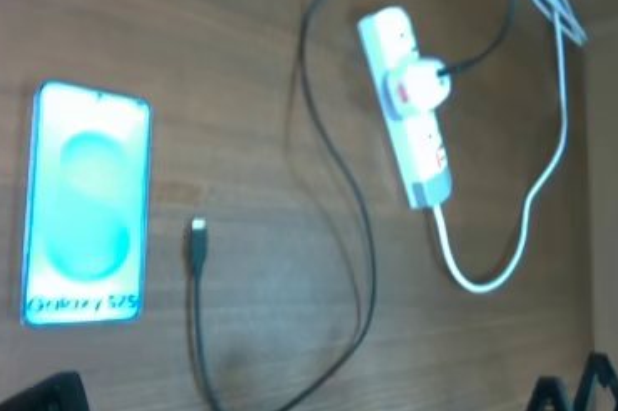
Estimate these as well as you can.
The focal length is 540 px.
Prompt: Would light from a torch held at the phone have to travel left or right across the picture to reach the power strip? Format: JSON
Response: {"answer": "right"}

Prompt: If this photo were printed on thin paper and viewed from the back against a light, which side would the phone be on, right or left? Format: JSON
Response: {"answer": "right"}

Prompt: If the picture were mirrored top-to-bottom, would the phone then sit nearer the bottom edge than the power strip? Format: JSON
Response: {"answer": "no"}

